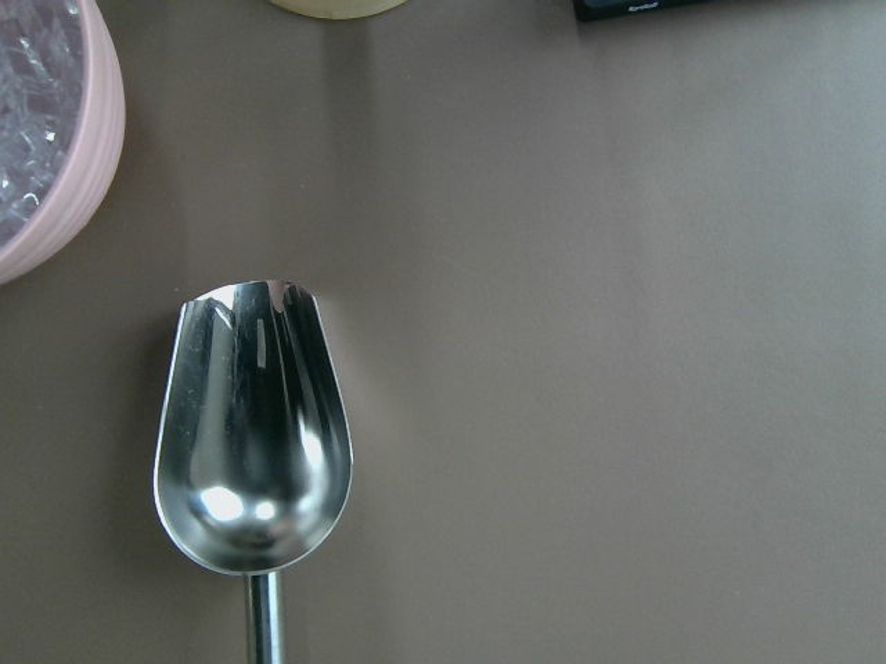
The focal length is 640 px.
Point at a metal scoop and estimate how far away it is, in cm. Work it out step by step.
Position in the image: (254, 446)
Edges: (157, 456), (349, 484)
Size in the image = √((349 − 157)² + (484 − 456)²) = 194 px
True size ≈ 9.7 cm
Distance = focal length × true size ÷ size in the image = 640 × 9.7 ÷ 194 = 32.0 cm
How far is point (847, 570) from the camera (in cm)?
35.1
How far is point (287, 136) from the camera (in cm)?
35.2
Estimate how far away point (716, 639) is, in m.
0.351
